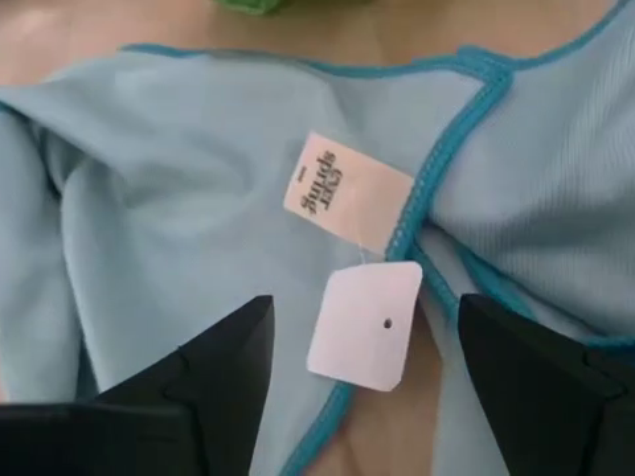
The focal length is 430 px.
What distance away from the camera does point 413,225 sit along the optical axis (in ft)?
0.410

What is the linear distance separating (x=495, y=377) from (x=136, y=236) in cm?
15.7

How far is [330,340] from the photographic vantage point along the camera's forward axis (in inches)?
5.18

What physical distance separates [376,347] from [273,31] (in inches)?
6.97

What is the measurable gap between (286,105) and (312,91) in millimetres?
12

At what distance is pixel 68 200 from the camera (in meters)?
0.190

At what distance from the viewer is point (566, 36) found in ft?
0.531

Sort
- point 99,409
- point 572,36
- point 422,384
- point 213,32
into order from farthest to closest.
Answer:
point 213,32, point 572,36, point 422,384, point 99,409

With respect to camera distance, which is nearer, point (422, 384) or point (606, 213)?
point (606, 213)

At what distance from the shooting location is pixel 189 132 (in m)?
0.192

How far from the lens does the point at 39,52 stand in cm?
29.6

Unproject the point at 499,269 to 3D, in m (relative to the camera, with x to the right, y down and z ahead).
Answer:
(0.050, 0.009, 0.116)

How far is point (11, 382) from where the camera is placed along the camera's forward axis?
157 mm

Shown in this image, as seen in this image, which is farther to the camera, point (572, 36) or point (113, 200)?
point (113, 200)

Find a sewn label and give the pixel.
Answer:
(347, 193)

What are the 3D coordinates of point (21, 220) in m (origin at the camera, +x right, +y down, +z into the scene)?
(-0.121, -0.007, 0.177)

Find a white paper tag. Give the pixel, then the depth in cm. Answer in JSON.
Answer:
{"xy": [363, 325], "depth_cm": 12.4}

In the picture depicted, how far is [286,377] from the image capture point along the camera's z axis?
0.142 metres

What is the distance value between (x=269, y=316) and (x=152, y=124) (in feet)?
0.451
